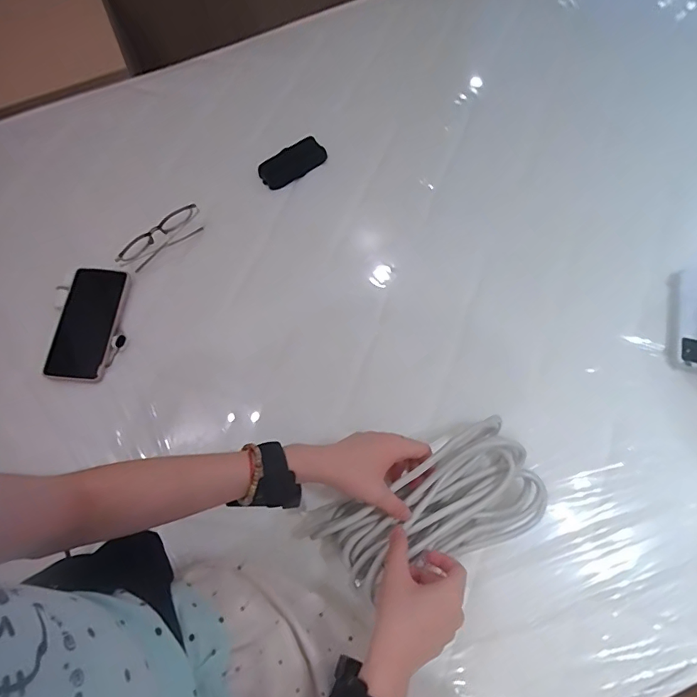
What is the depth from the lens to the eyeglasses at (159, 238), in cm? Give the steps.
Edge pixels: (116, 264), (199, 210)
True size across the view ≈ 14.7 cm
Apparent size = √((199 − 116)² + (264 − 210)²) = 99 px
Focal length ≈ 460 px
Distance = focal length × true size ÷ apparent size = 460 × 14.7 ÷ 99 = 68.3 cm
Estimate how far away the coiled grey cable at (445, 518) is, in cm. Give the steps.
Edge pixels: (339, 560), (526, 455)
True size across the view ≈ 21.9 cm
Apparent size = √((526 − 339)² + (560 − 455)²) = 214 px
Distance = focal length × true size ÷ apparent size = 460 × 21.9 ÷ 214 = 47.1 cm
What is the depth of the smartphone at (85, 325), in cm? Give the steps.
Edge pixels: (111, 270), (75, 380)
True size across the view ≈ 16.4 cm
Apparent size = √((111 − 75)² + (380 − 270)²) = 116 px
Distance = focal length × true size ÷ apparent size = 460 × 16.4 ÷ 116 = 65.0 cm
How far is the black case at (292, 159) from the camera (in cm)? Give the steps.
Edge pixels: (263, 183), (323, 147)
True size across the view ≈ 11.7 cm
Apparent size = √((323 − 263)² + (183 − 147)²) = 70 px
Distance = focal length × true size ÷ apparent size = 460 × 11.7 ÷ 70 = 76.9 cm
